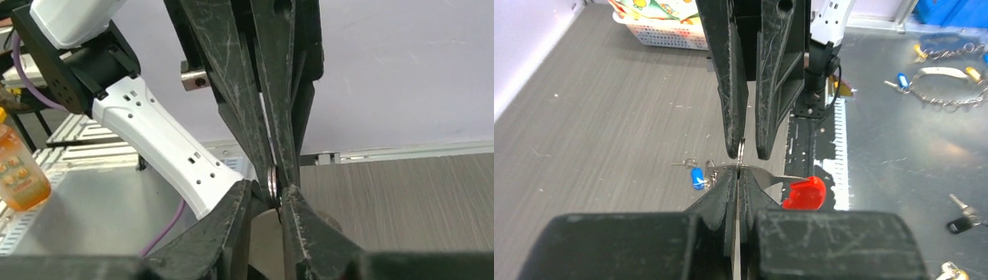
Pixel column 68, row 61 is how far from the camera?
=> 43.6 centimeters
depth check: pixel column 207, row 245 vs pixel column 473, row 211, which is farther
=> pixel column 473, row 211
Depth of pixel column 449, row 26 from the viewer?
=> 60.5 centimeters
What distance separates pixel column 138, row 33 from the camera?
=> 69.0 centimeters
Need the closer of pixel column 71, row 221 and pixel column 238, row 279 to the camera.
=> pixel column 238, row 279
